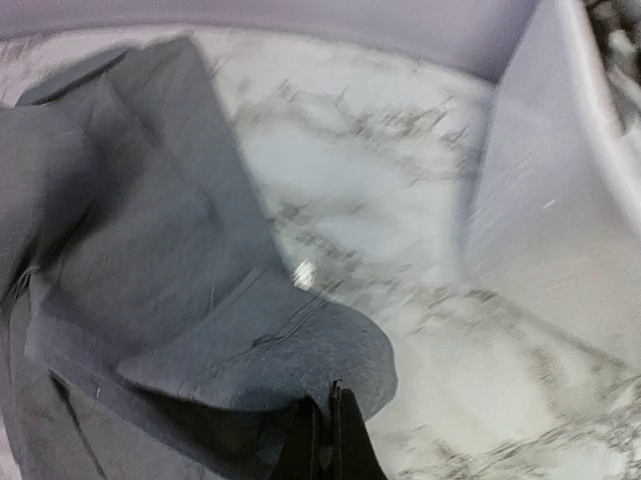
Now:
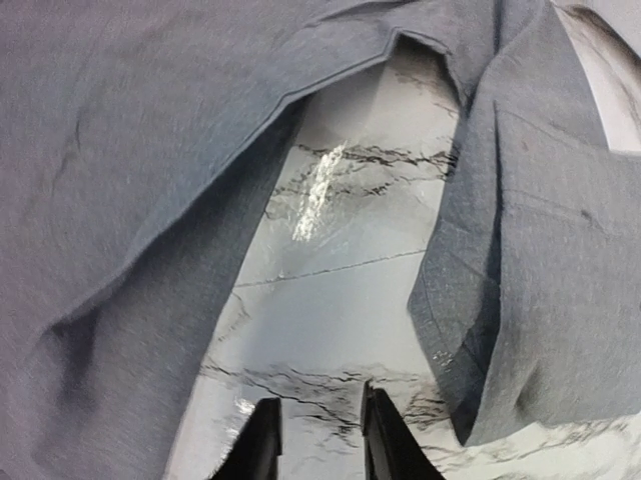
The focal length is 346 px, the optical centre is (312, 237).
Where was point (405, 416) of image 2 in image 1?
on the gripper
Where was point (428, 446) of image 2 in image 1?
on the gripper
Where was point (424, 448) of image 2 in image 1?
on the gripper
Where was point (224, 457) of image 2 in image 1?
on the gripper
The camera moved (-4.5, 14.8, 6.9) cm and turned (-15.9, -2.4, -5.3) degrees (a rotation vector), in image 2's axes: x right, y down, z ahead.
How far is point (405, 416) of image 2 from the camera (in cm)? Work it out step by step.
In image 1: it moves with the camera, so can't triangulate
Depth ≈ 7.8 cm
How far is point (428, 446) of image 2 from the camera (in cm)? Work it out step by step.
In image 1: it moves with the camera, so can't triangulate
Depth ≈ 6.4 cm
